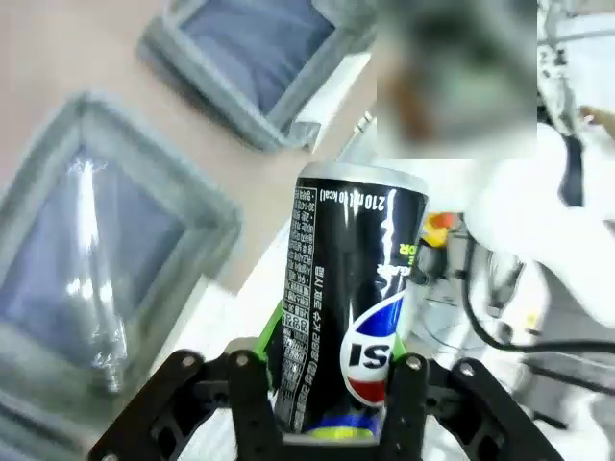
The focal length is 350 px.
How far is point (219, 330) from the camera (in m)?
0.378
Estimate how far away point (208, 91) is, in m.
0.341
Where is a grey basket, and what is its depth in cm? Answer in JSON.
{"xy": [270, 129], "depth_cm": 35.6}
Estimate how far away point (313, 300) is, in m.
0.111
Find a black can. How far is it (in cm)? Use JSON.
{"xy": [357, 215], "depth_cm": 10.3}
